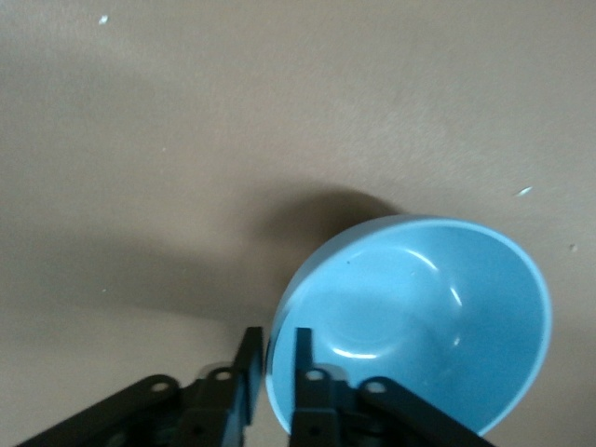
Input: For the blue bowl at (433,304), what's the left/right correction for the gripper, in cm? Positive means right.
Output: 8.1
Input: How far forward, along the gripper's axis, is the blue bowl from the tips of the jaws, in cm?
Output: 3.1
